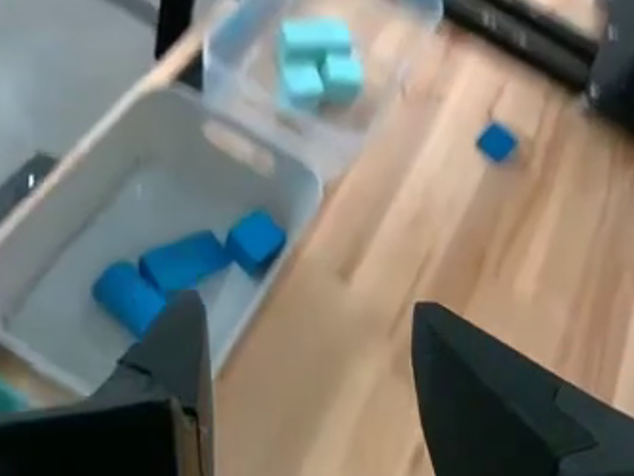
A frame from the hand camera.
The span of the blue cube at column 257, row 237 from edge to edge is 3.8 cm.
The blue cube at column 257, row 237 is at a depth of 42.3 cm.
